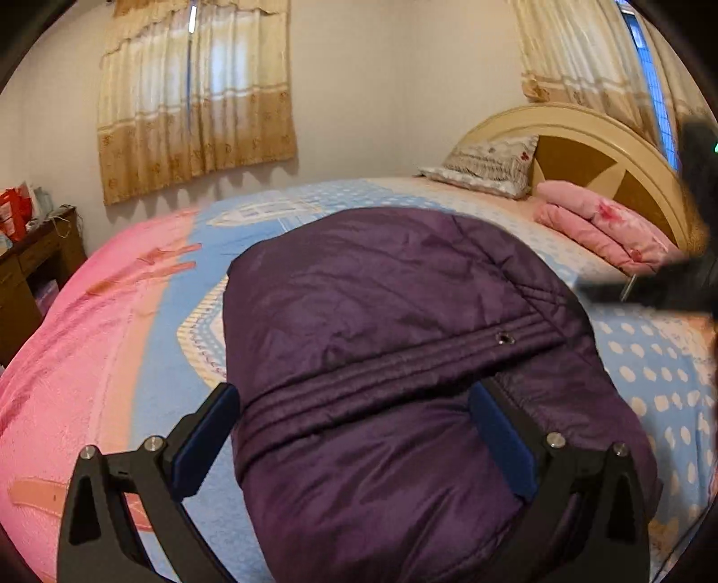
(1) how far away is pixel (226,175) from pixel (409,99)
In meters, please.
Solution: about 1.51 m
(2) Does pixel (401,119) or pixel (343,78) sit farther from the camera?
Solution: pixel (401,119)
(3) Pixel (285,159) is how far from pixel (221,474)? In meters, please.
Solution: about 1.97 m
(4) the depth at pixel (226,175)? In meters, please.
Solution: about 1.60 m
(5) What's the spatial distance between pixel (401,119) and pixel (343,78)? In meters, please.
Solution: about 0.59 m
(6) If I'm looking through this camera, how far away is pixel (285,159)? In meters, please.
Solution: about 1.71 m
(7) how far away is pixel (221,474) from the camera in this shot
In meters, please.
Solution: about 0.17 m
(8) How far from the camera would you say pixel (409,99) is? In meters, please.
Solution: about 1.69 m
